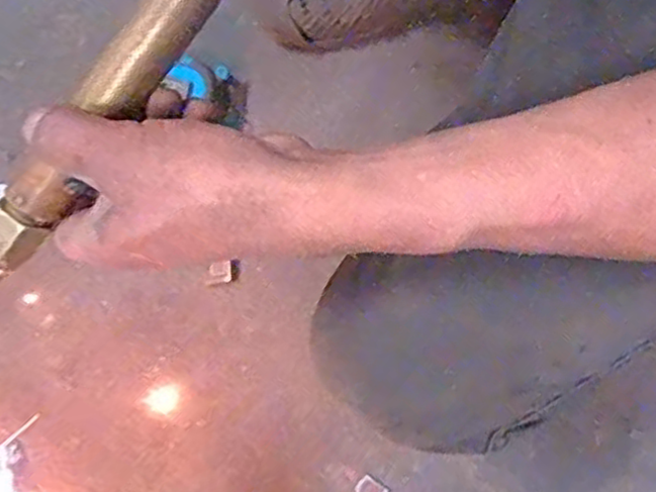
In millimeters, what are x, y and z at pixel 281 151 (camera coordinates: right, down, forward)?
(-18, -43, 307)

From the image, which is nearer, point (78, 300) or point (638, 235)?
point (638, 235)

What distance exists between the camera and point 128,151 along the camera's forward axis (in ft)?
0.971

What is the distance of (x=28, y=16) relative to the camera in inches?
31.07

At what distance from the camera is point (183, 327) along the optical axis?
0.658 metres

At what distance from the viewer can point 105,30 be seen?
0.803 meters

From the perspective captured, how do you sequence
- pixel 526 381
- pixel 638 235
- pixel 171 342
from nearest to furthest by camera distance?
pixel 638 235 → pixel 526 381 → pixel 171 342

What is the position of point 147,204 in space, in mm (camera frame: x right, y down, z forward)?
(-69, -19, 299)

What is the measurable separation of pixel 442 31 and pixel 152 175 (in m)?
0.430

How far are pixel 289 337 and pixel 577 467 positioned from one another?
0.267m

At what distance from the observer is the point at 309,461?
0.615 metres

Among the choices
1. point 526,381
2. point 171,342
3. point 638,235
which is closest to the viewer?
point 638,235

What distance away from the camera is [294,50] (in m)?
0.695

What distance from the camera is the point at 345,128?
0.690 meters

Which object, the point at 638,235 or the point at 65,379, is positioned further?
the point at 65,379

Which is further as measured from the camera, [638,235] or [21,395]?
[21,395]

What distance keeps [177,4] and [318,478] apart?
0.421 meters

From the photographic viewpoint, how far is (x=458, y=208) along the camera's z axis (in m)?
0.274

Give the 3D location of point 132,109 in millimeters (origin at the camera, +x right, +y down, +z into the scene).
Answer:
(-87, -66, 340)

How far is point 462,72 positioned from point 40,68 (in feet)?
1.473

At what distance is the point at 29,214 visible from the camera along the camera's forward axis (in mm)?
358

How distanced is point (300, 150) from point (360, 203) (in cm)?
4.6

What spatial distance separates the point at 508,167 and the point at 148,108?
0.570ft
